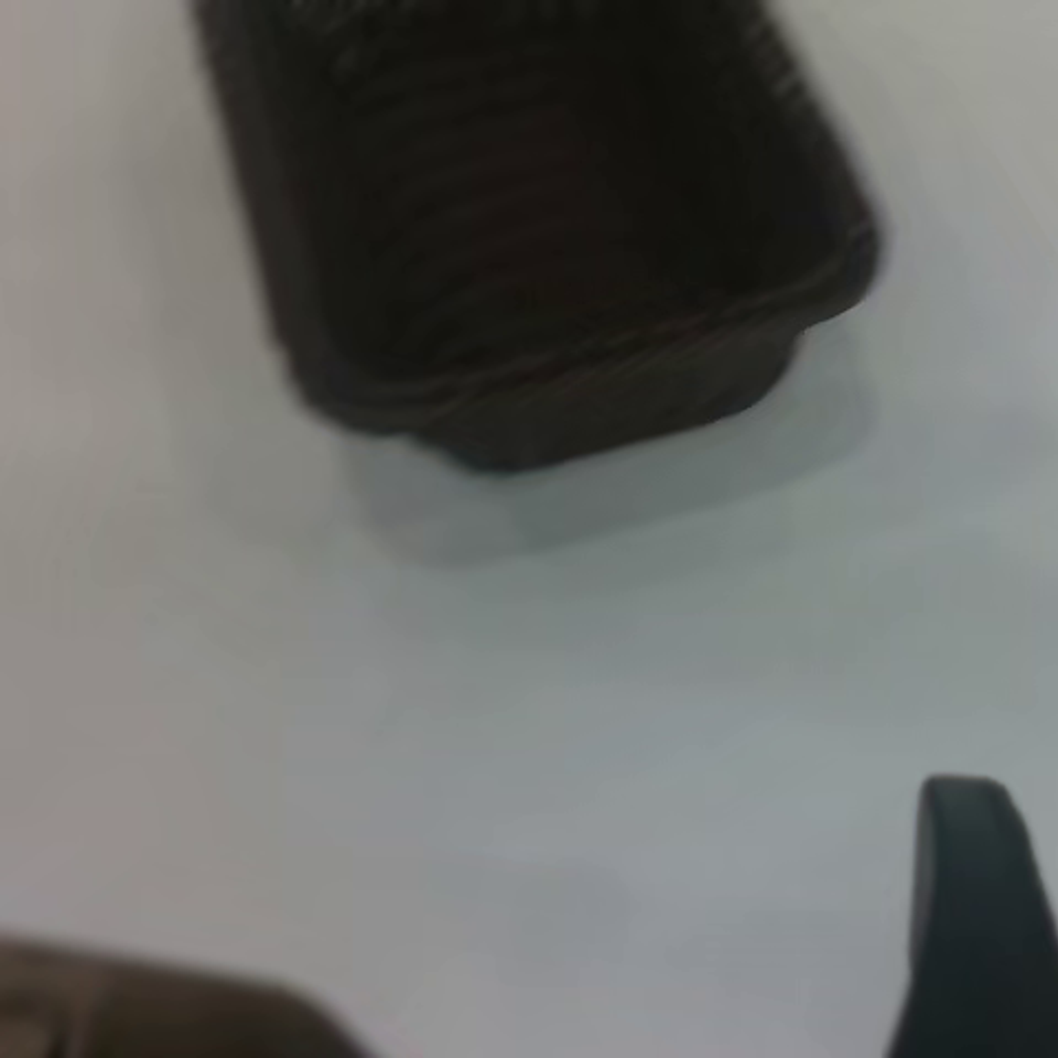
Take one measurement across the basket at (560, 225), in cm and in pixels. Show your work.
Physical span ≈ 19.1 cm
Edges: (256, 235), (876, 235)
Span in the image = 876 - 256 = 620 px
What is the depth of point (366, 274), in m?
0.505
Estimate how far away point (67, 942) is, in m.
0.429
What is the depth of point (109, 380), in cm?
52.7
